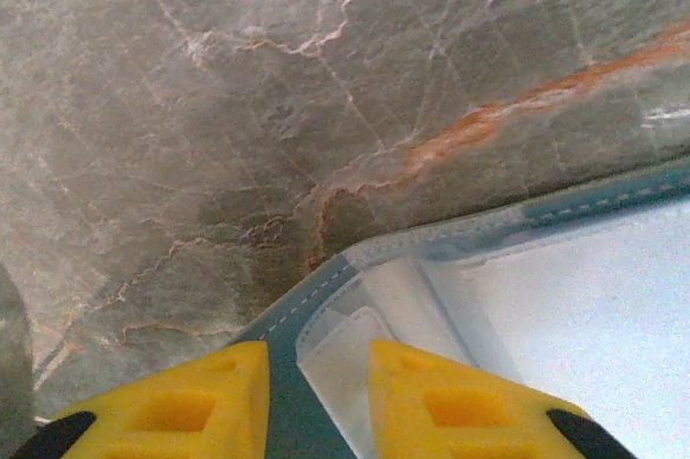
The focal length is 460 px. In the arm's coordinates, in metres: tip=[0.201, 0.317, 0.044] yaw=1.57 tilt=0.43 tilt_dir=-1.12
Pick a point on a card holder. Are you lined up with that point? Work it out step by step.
Card holder: at (548, 297)
Going straight down, the gripper lands at: (344, 301)
Offset right in the image ≈ 0.040 m
Offset up in the image ≈ 0.013 m
Image right, in the arm's axes = (cos(yaw), sin(yaw)) = (cos(1.57), sin(1.57)) = (0.001, 1.000)
Image up, in the arm's axes = (-sin(yaw), cos(yaw)) = (-1.000, 0.001)
Move = offset right × image right + offset up × image up = 0.040 × (0.001, 1.000) + 0.013 × (-1.000, 0.001) = (-0.013, 0.040) m
Target = tip + move = (0.201, 0.317) + (-0.013, 0.040) = (0.188, 0.357) m
Distance to move = √((-0.013)² + 0.040²) = 0.042 m
Lined up (within 0.02 m)? 0.042 ≥ 0.02, so no
